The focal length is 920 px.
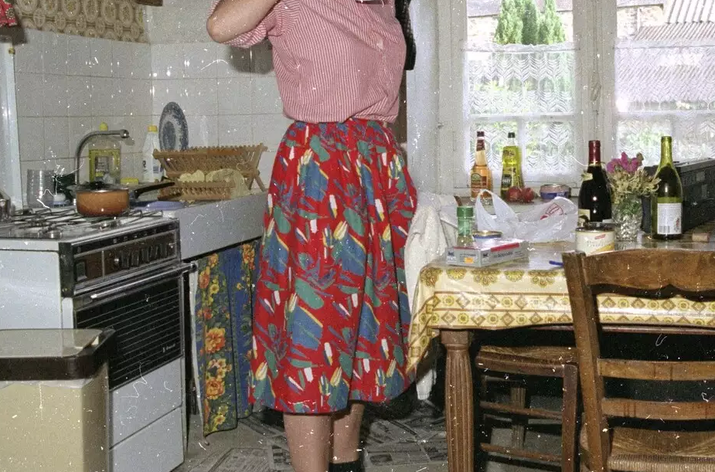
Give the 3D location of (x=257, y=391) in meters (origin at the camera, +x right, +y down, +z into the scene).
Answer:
(-0.27, 0.41, 2.50)

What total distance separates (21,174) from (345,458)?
1.61 meters

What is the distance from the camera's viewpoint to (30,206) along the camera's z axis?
3.33m

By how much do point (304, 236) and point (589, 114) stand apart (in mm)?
2214

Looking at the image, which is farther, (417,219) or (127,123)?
(127,123)

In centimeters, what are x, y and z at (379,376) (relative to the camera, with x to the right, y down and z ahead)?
(6, 37, 245)

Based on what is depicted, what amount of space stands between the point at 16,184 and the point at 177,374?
3.14ft

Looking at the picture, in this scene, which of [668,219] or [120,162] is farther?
[120,162]

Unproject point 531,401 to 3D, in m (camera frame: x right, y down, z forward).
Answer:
(0.72, 0.68, 3.87)

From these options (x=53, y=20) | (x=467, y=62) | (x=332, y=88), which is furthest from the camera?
(x=467, y=62)

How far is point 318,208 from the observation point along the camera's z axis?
2329 mm

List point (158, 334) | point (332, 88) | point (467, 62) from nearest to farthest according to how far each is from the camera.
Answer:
point (332, 88), point (158, 334), point (467, 62)

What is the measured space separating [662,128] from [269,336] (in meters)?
2.39

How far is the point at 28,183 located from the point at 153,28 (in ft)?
3.92

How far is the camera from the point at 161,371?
9.67 feet

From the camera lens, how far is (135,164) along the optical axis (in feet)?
13.5

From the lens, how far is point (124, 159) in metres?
4.03

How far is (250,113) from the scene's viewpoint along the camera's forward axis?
4153 mm

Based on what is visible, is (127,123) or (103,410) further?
(127,123)

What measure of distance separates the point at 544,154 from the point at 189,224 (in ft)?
5.88

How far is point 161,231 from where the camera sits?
3.01 metres

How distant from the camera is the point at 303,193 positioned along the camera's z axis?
2.35 meters

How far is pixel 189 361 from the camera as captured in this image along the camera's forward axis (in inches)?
138
